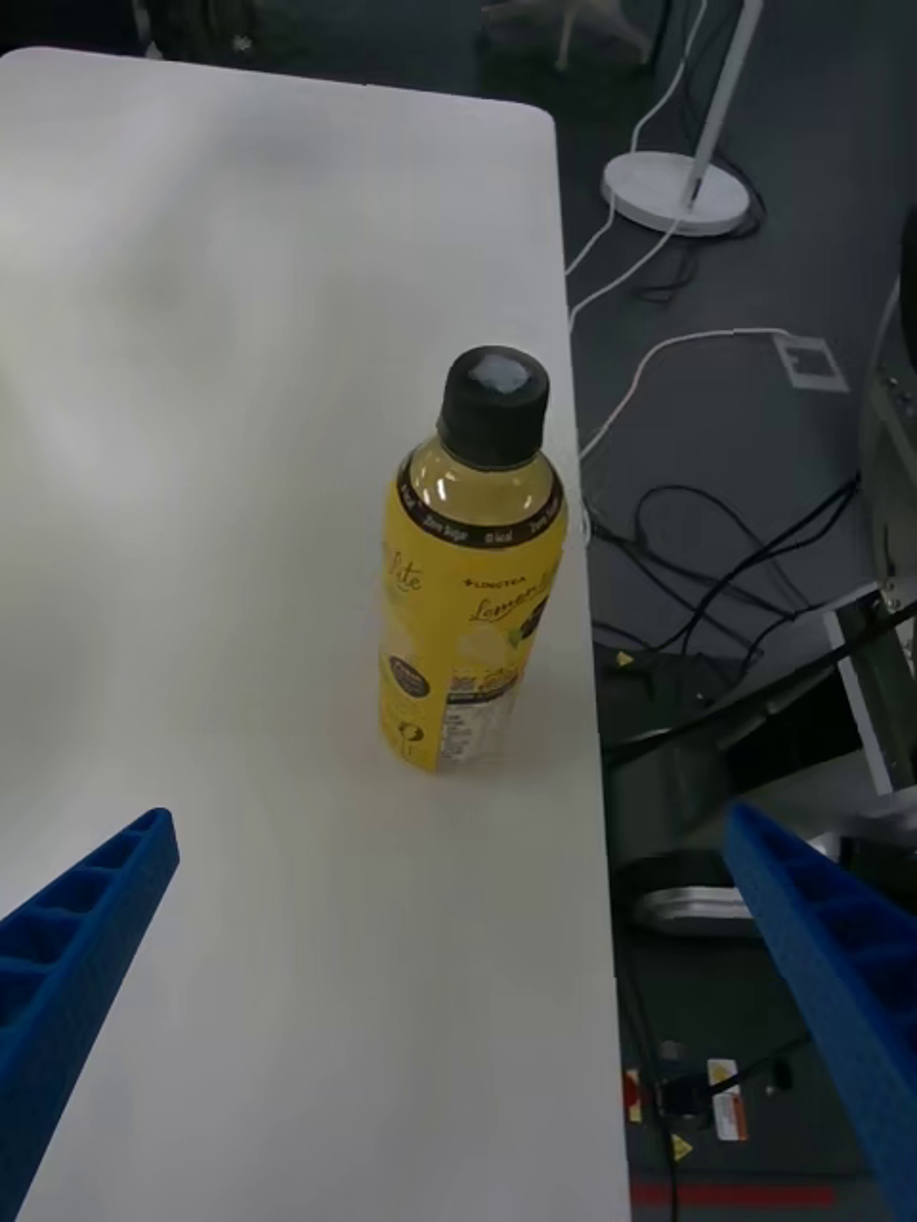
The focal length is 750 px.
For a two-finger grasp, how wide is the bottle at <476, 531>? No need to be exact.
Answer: 0.06 m
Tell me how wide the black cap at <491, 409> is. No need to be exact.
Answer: 0.03 m
